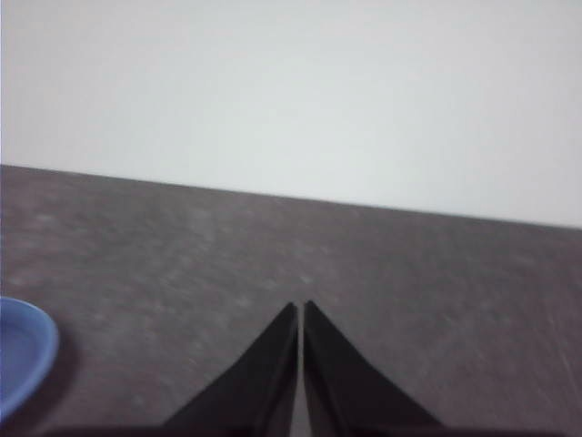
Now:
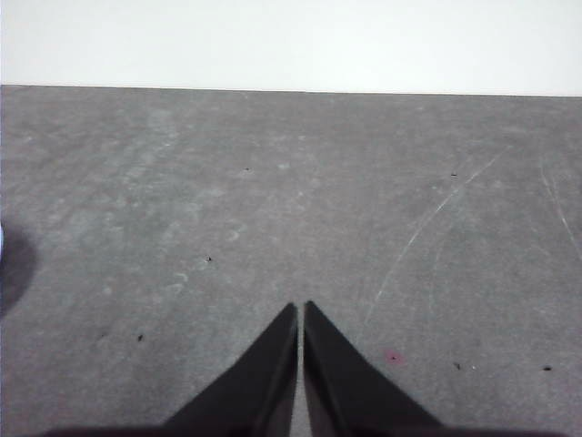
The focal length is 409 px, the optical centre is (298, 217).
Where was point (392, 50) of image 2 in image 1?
[413, 174]
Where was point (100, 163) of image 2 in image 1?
[143, 262]
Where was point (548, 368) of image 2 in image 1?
out of view
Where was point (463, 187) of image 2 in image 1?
[474, 319]
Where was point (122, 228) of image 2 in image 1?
[158, 334]
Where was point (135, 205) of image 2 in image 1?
[171, 309]
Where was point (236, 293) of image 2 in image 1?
hidden
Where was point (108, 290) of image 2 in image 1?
[141, 399]
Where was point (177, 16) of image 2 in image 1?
[226, 131]
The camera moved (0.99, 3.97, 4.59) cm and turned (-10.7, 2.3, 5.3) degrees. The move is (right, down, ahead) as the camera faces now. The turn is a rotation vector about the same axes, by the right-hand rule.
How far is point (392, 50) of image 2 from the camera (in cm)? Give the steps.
Same point in image 1: (413, 174)
Lens distortion: small
Corrected for the turn = (413, 174) rotated by (10.7, -2.3, -5.3) degrees = (392, 85)
Parallax in y = 85 - 50 = 35 px
Pixels from centre = 85 - 217 = -132 px
Depth = (focal length * move down - pixels from centre * move ahead) / parallax = (409 * 3.97 - (-132) * 4.59) / 35 = (1623.73 - (-605.88)) / 35 = 2229.61 / 35 = 63.7 cm
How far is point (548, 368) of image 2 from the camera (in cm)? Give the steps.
Same point in image 1: out of view, so can't triangulate
Depth: about 24.3 cm
